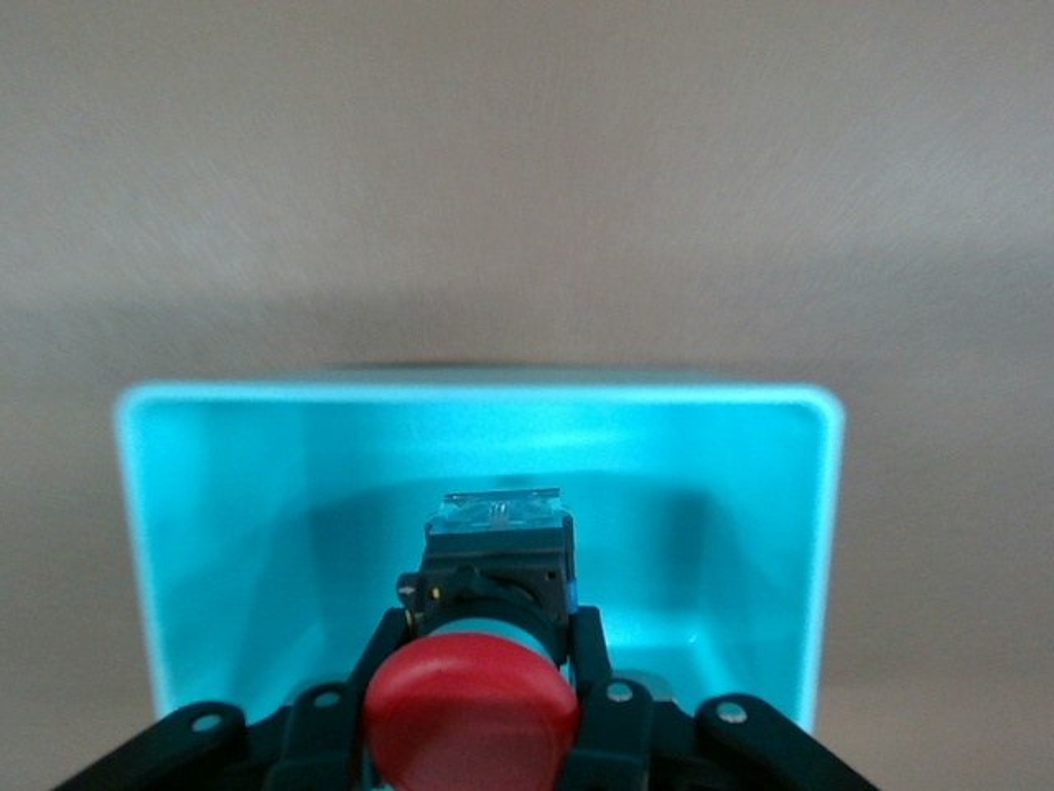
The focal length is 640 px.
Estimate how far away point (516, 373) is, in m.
0.190
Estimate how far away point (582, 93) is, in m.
0.178
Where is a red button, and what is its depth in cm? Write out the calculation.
Location: (466, 709)
Opposite edges: (364, 711), (578, 711)
Span in pixels = 578 - 364 = 214 px
Actual span: about 3.7 cm
Depth = focal length * actual span / span in pixels = 640 * 3.7 / 214 = 11.1 cm
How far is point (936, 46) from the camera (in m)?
0.173
